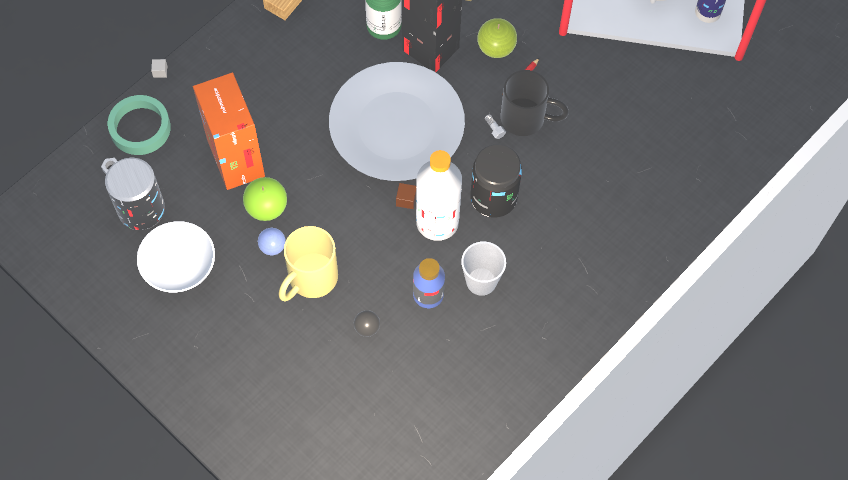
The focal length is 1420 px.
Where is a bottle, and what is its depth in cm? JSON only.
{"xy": [428, 283], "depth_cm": 209.6}
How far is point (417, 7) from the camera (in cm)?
221.0
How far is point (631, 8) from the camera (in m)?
2.385
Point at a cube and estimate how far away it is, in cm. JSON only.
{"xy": [406, 196], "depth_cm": 221.7}
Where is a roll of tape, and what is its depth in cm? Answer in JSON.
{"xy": [133, 105], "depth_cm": 229.8}
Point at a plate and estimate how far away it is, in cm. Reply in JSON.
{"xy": [395, 119], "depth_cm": 230.1}
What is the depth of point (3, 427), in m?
2.944
